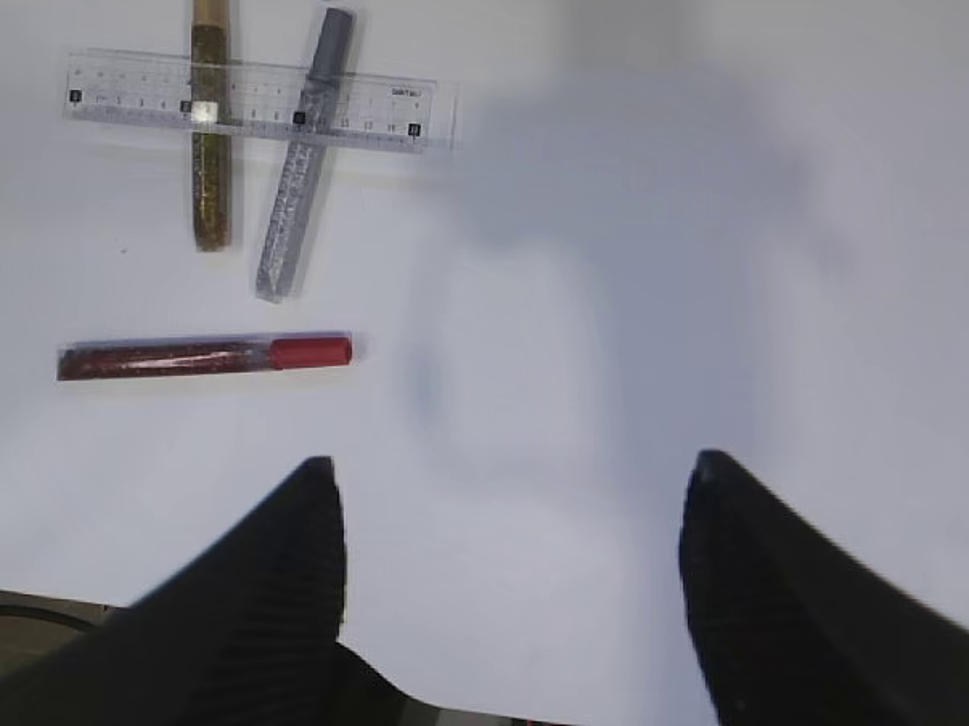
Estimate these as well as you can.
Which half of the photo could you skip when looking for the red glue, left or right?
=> right
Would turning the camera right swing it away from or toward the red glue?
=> away from
